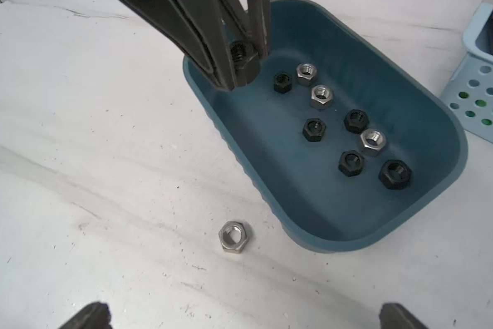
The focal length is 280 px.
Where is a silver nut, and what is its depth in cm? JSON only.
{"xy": [234, 236], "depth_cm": 25.7}
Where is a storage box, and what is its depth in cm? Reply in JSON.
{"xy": [457, 151], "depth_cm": 21.1}
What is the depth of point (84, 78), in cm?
37.5
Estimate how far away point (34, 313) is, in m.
0.242
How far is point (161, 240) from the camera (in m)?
0.263
